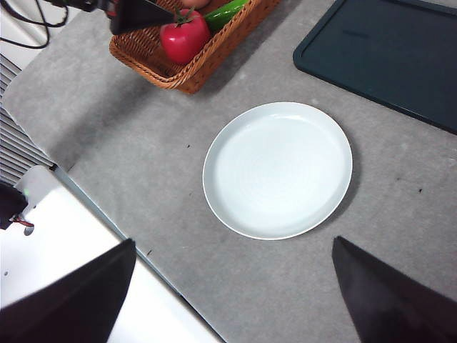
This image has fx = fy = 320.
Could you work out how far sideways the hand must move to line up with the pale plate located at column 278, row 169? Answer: About 5.5cm to the right.
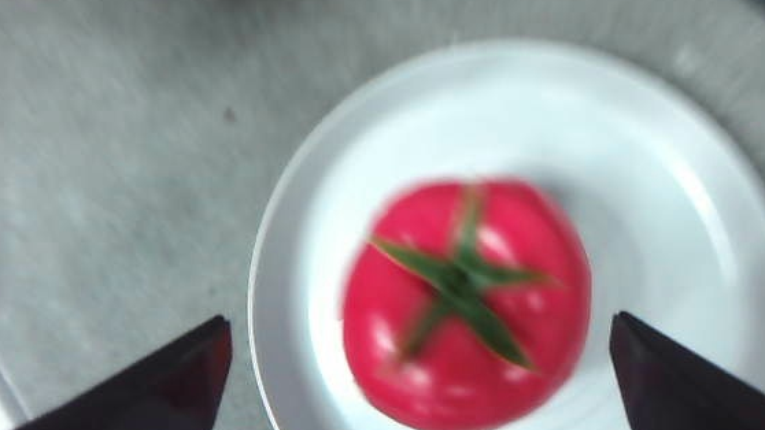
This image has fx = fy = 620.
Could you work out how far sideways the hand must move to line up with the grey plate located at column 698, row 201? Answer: About 9.5cm to the right.
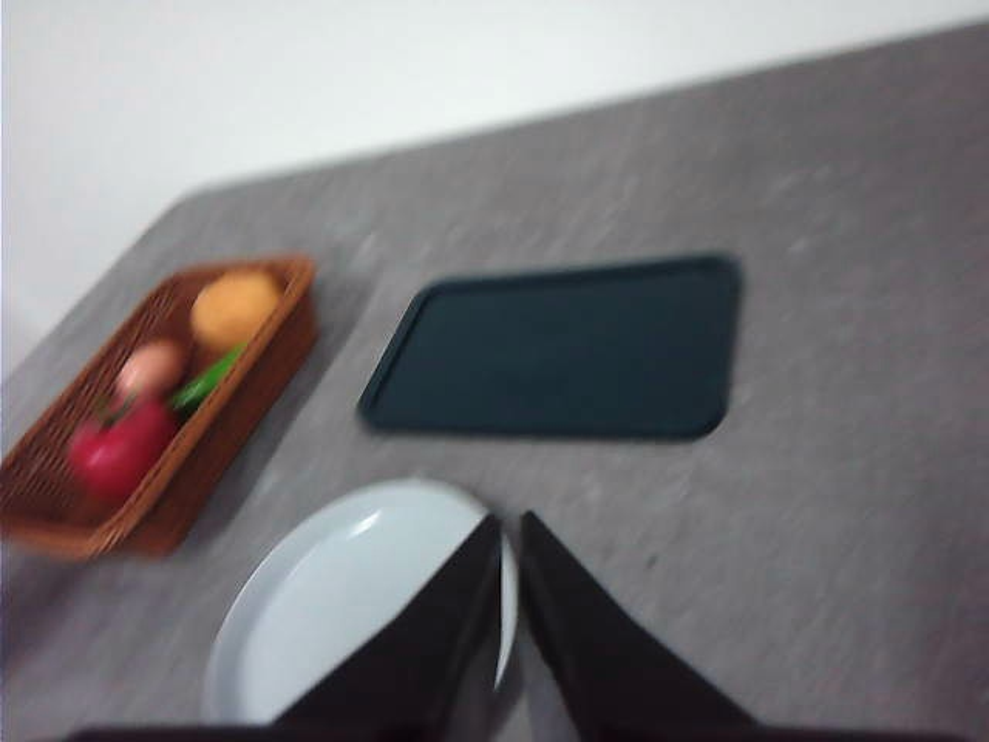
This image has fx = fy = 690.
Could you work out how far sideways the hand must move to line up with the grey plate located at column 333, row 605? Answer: About 10.3cm to the left.
